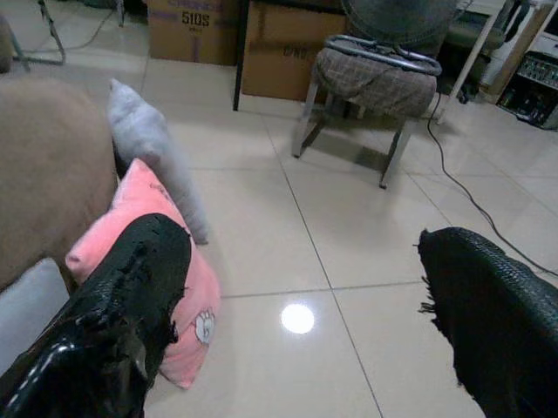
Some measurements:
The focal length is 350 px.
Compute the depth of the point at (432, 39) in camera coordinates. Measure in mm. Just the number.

1226

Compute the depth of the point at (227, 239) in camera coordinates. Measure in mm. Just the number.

982

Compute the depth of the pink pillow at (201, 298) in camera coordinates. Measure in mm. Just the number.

683

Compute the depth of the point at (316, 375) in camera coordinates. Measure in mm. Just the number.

736

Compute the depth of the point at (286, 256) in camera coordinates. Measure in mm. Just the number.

971

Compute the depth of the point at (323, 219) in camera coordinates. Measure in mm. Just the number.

1114

